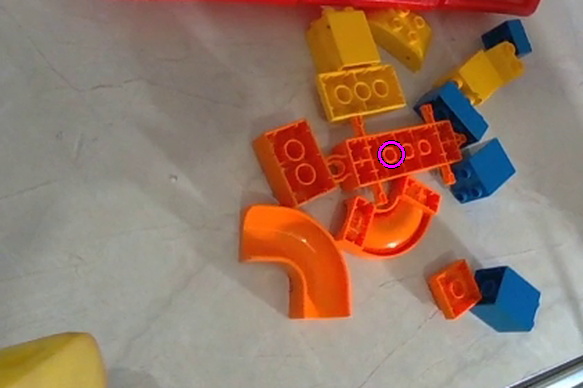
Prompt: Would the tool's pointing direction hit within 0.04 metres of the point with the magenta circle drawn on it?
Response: no

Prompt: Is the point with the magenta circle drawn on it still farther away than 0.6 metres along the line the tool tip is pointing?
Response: no

